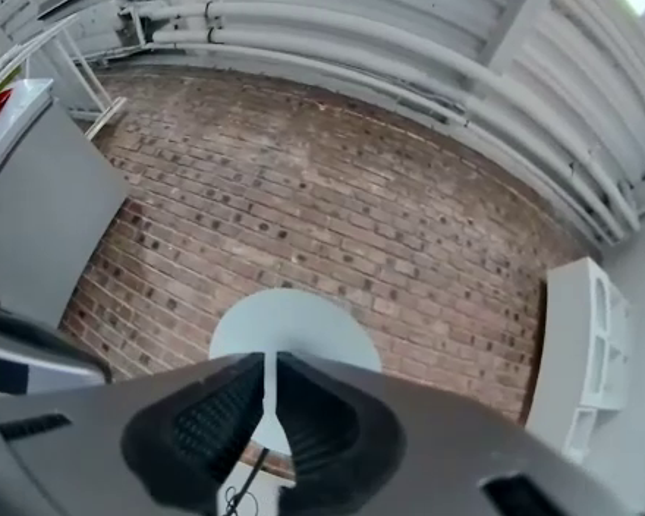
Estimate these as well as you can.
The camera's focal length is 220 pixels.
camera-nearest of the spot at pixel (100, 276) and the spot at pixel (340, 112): The spot at pixel (100, 276)
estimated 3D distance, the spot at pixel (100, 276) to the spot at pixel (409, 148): 159.1 centimetres
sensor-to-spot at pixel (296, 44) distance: 85.7 centimetres
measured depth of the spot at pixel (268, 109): 100.0 centimetres
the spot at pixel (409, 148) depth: 109.9 centimetres
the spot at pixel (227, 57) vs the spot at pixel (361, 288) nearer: The spot at pixel (361, 288)
